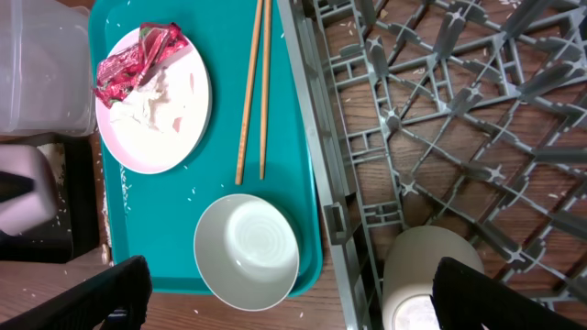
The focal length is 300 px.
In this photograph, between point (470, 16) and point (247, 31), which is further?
point (247, 31)

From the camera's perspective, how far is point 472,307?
76 millimetres

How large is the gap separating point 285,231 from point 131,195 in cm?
23.6

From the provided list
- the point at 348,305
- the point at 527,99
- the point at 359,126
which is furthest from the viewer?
the point at 359,126

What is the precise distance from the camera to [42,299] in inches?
19.62

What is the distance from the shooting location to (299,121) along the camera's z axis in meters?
0.322

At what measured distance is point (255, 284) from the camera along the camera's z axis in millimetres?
329

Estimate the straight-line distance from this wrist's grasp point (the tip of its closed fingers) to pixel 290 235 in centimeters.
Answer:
23.3

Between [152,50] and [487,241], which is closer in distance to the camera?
[487,241]

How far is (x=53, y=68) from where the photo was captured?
380 mm

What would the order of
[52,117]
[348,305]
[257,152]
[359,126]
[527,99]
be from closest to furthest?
1. [348,305]
2. [527,99]
3. [359,126]
4. [257,152]
5. [52,117]

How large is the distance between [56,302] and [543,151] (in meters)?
0.293

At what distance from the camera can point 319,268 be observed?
0.997ft

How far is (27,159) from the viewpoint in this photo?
35.5 cm

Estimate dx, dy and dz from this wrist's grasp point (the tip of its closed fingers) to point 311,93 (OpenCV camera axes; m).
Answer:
(0.015, -0.087, 0.126)

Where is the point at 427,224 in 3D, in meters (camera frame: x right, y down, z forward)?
(0.126, 0.055, 0.272)

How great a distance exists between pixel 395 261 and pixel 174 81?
1.058 ft

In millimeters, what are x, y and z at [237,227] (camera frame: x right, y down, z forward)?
(-62, 74, 346)

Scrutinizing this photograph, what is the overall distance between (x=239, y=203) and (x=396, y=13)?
249 millimetres

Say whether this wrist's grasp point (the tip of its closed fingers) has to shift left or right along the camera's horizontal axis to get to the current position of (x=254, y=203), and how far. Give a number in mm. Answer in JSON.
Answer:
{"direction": "left", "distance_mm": 40}

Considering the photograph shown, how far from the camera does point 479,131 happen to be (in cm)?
26.2

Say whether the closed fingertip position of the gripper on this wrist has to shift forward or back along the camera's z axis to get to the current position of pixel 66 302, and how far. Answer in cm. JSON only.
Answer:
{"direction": "back", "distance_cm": 3.2}

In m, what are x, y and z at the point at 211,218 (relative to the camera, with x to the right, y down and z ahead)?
(-0.087, 0.060, 0.326)

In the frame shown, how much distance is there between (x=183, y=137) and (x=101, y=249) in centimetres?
23.2

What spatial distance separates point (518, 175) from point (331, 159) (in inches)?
6.30

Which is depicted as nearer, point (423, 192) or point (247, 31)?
point (423, 192)

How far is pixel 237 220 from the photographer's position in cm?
34.4
